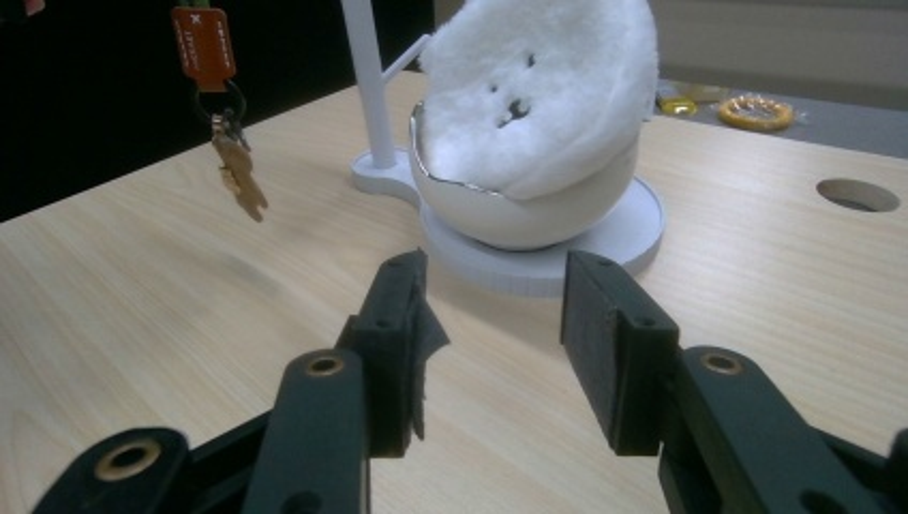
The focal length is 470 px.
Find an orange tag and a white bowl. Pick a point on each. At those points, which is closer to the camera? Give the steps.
Orange tag: at (200, 24), depth ≈ 22.1 cm
White bowl: at (512, 223), depth ≈ 24.4 cm
Depths: 22.1 < 24.4
Closer to the camera: orange tag
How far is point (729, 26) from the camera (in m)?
1.343
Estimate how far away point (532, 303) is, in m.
0.271
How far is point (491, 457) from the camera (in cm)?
19.9
